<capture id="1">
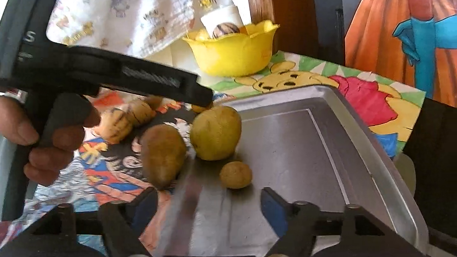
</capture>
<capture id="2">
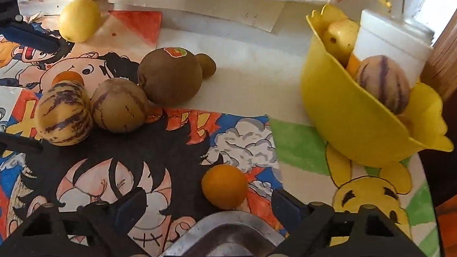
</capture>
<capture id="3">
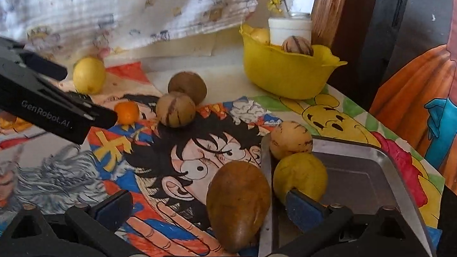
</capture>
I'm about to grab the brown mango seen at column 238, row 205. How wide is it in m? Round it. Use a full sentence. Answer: The real width of the brown mango seen at column 238, row 205 is roughly 0.05 metres.
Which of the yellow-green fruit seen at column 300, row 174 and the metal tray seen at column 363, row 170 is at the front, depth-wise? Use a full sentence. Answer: Weighing the yellow-green fruit seen at column 300, row 174 against the metal tray seen at column 363, row 170 for camera distance, the nearer is the yellow-green fruit.
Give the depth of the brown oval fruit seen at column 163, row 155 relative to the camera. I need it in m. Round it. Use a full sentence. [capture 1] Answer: The distance from the camera to the brown oval fruit seen at column 163, row 155 is 0.24 metres.
